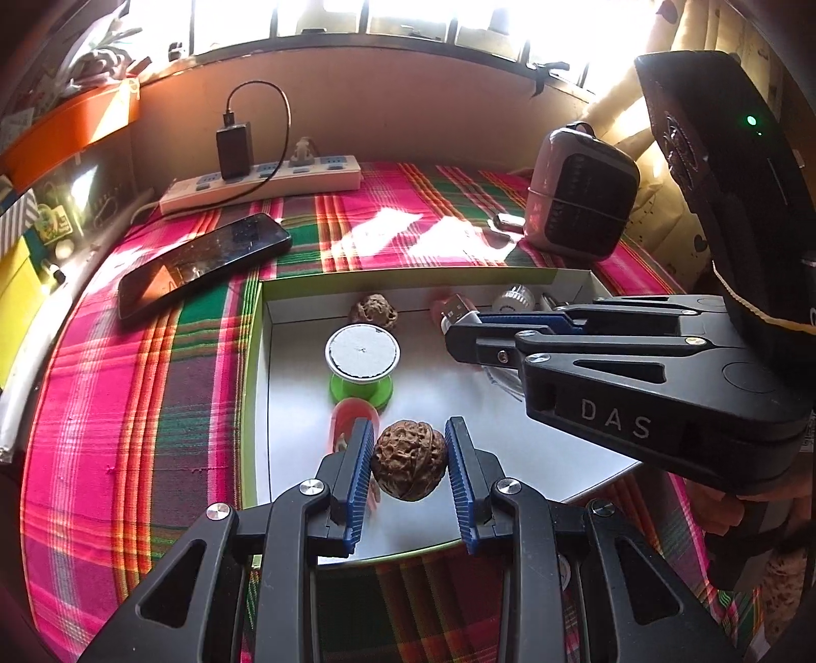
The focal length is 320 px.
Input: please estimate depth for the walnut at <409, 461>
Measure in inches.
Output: 4.0 in
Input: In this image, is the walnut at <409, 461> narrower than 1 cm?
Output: no
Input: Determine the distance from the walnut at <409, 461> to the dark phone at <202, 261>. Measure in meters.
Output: 0.223 m
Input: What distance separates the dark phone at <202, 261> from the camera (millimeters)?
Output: 206 mm
